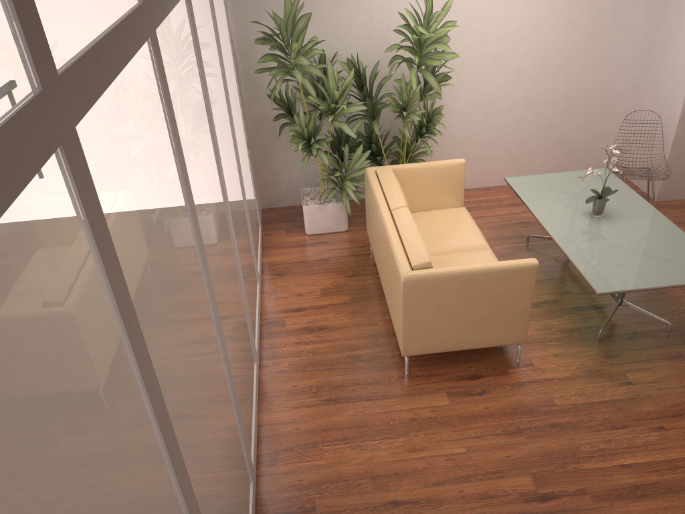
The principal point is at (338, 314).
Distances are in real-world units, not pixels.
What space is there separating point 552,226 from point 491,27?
2253 mm

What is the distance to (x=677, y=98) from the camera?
17.8ft

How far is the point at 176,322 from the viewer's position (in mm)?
1892

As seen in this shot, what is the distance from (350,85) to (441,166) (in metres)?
1.01

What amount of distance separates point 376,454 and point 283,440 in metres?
0.59

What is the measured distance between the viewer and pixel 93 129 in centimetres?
131

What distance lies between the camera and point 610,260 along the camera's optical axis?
4.05 metres

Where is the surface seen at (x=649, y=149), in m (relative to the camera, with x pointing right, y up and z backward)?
(3.13, 1.66, -5.94)

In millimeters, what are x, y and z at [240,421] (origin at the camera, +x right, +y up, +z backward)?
(-501, -548, -3025)

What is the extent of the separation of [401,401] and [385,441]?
14.2 inches

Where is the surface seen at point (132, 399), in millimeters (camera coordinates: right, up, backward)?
(-481, -200, -1379)

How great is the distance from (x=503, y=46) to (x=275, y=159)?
2.44 m

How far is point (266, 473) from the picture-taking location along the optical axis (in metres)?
3.45

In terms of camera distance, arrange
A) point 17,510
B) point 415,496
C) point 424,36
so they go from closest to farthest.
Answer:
point 17,510
point 415,496
point 424,36

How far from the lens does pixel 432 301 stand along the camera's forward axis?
3723 millimetres

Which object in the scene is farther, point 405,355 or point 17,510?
point 405,355

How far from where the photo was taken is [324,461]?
350 cm

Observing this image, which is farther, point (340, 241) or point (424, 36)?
point (340, 241)

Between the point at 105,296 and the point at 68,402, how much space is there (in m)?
0.31

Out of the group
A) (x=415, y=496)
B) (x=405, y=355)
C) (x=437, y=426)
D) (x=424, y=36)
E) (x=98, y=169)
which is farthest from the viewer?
(x=424, y=36)

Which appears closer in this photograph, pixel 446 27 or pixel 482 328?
pixel 482 328

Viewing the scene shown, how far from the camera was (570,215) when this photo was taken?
460 centimetres

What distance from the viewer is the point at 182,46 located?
2.54 metres
